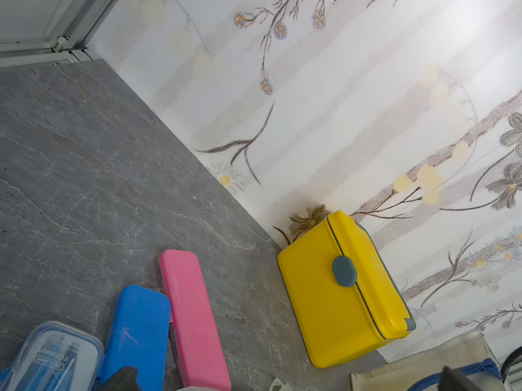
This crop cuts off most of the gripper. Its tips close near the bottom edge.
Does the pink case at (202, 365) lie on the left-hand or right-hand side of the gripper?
Looks like left.

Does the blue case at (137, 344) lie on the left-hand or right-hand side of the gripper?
Looks like left.

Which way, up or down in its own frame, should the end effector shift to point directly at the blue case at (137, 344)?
It's down in the gripper's frame.

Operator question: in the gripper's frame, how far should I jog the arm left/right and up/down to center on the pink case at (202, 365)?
Move 8.4 cm left and 17.0 cm down.

